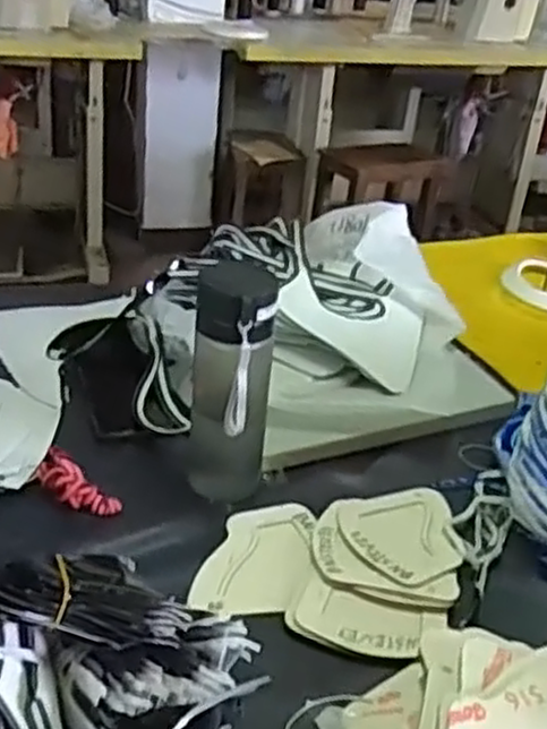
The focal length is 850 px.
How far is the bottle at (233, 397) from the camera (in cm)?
71.4
